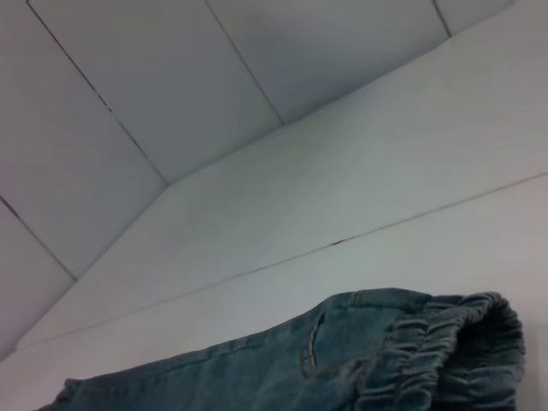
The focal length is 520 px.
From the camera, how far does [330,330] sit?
34.6 centimetres

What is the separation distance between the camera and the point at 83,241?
3.729 ft

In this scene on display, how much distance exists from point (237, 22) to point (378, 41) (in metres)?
0.289

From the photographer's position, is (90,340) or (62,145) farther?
(62,145)

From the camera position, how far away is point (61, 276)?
1.077 m

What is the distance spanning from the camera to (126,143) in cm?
129.5

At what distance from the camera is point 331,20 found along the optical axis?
101.6cm

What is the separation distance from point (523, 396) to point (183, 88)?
1053 mm

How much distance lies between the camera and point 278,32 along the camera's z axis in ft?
3.474

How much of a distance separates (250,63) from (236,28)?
0.076 metres

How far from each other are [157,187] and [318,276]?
90.2 centimetres

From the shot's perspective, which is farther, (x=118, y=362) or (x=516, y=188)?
(x=118, y=362)

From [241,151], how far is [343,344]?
3.166ft

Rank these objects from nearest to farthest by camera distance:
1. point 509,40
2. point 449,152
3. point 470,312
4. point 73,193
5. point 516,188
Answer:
point 470,312 → point 516,188 → point 449,152 → point 509,40 → point 73,193

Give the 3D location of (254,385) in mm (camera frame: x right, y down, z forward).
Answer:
(-18, 133, 388)

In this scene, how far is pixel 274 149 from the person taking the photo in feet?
3.512

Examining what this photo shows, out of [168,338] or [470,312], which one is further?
[168,338]

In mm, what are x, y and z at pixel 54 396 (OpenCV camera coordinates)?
(-279, 236, 651)

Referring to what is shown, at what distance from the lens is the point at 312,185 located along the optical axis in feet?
2.473

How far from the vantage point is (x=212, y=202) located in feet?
3.274

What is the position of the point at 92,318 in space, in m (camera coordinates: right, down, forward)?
(-0.296, 0.176, 0.827)

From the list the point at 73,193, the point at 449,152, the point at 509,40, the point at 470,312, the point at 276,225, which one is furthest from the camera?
the point at 73,193

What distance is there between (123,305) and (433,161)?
501 millimetres
